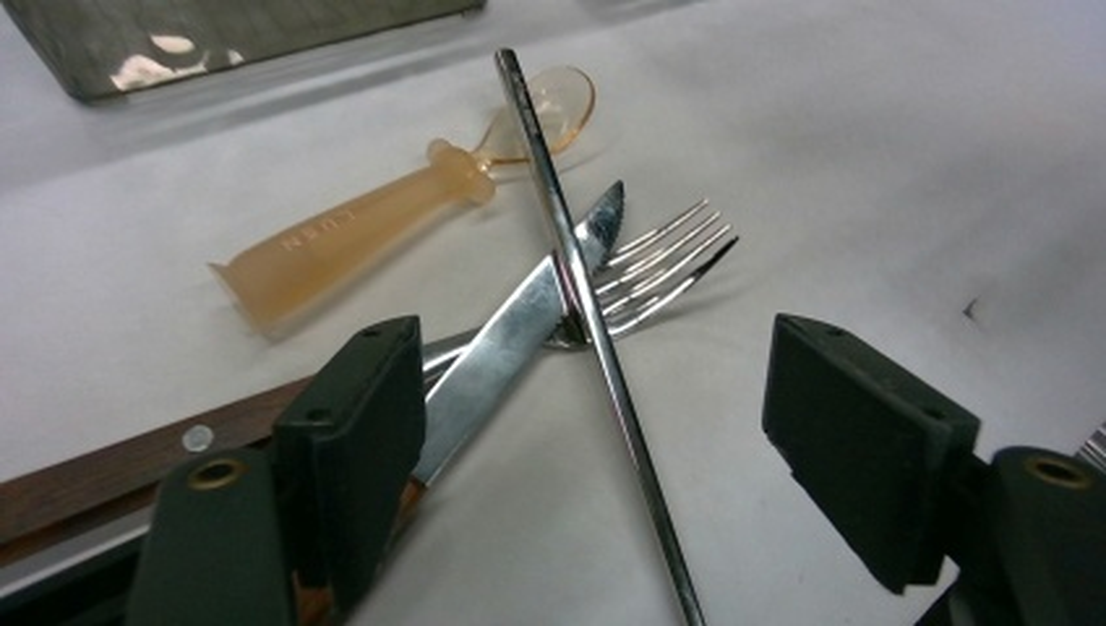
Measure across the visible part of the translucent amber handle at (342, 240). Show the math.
Physical span ≈ 7.7 cm
Edge pixels: (236, 299), (478, 165)
Span in the image = sqrt((478 - 236)^2 + (299 - 165)^2) = 277 px
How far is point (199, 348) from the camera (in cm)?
14.2
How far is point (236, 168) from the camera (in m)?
0.173
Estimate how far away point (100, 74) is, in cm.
17.0
